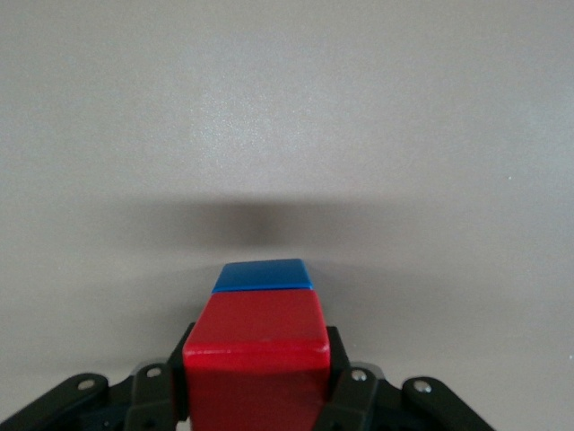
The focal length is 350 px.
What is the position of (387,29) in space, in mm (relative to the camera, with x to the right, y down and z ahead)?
(57, -109, 200)

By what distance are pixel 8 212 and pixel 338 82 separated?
20.7 centimetres

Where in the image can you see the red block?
[257,360]

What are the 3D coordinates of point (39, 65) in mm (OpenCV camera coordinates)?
(-139, -84, 191)

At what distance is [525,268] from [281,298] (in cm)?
17.1

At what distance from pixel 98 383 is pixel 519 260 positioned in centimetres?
24.0

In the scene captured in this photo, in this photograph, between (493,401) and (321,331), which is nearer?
(321,331)

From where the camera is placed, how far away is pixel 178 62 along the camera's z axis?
7.70 inches

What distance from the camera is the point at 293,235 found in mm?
212

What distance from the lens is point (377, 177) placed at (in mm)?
211

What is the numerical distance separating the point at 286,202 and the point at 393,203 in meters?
0.066

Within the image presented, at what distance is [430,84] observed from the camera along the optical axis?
0.674 feet

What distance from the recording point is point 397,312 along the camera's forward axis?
222mm

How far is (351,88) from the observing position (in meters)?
0.203

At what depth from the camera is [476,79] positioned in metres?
0.207

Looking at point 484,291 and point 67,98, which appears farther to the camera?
point 484,291

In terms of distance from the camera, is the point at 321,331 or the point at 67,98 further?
the point at 67,98

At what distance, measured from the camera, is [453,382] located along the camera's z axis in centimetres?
23.1
